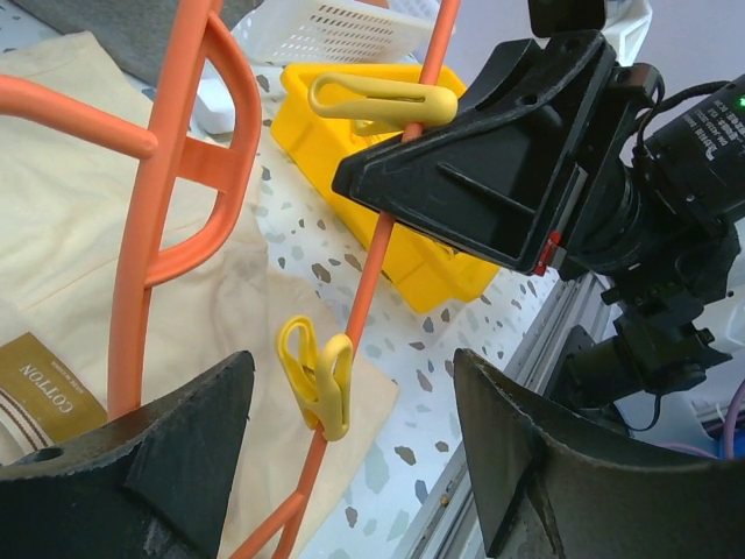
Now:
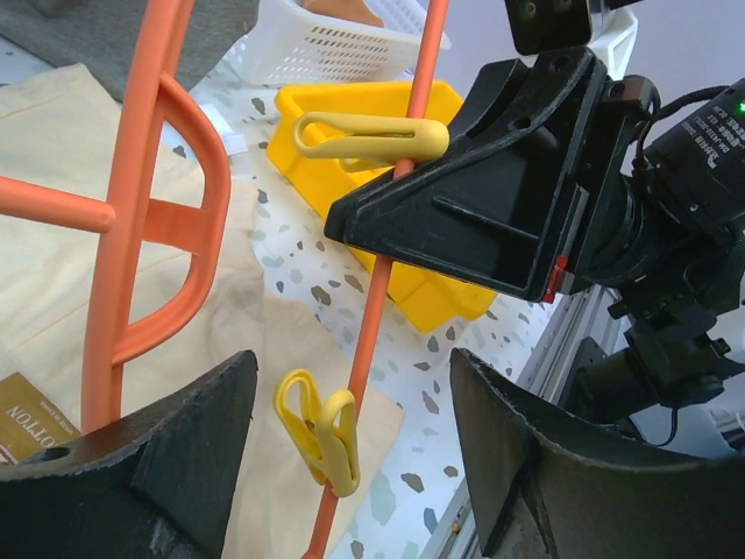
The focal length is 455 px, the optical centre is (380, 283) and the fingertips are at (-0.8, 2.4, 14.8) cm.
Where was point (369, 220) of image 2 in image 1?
[375, 177]
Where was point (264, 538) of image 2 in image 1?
[264, 499]
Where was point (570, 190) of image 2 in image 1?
[570, 169]
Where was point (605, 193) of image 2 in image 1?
[603, 175]
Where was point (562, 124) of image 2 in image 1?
[568, 104]
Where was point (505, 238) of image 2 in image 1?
[504, 209]
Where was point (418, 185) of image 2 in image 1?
[424, 149]
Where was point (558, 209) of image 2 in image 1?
[556, 185]
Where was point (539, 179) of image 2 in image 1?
[541, 157]
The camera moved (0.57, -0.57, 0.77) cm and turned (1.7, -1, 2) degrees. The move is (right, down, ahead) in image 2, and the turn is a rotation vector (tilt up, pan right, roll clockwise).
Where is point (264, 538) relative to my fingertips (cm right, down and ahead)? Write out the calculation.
Match in image 1: (264, 499)
Lens distortion: small, but the point shifts too little to triangulate reliably
Estimated depth ~ 22.3 cm
Right of the camera ~ -5.7 cm
Down from the camera ~ 12.7 cm
From the fingertips = (right, down, depth) - fingertips = (-5.7, 12.7, 22.3) - (-0.8, 2.4, 14.8) = (-4.9, 10.3, 7.5) cm
Is that point where the fingertips would close? no
